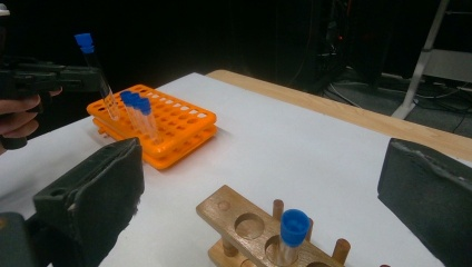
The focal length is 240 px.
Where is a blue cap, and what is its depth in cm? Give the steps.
Pixel: (294, 220)
Edges: (295, 209), (295, 246)
Apparent span = 246 − 209 = 37 px
Physical span ≈ 2.1 cm
Depth = focal length × physical span / apparent span = 240 × 2.1 / 37 = 13.6 cm
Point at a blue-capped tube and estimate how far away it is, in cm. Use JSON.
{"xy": [82, 38], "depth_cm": 27.6}
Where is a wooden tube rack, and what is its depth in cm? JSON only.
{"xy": [248, 228], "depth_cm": 18.9}
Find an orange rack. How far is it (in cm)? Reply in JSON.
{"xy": [186, 121], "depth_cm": 38.8}
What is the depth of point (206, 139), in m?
0.40
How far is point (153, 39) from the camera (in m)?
1.29
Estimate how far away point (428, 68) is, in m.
1.40
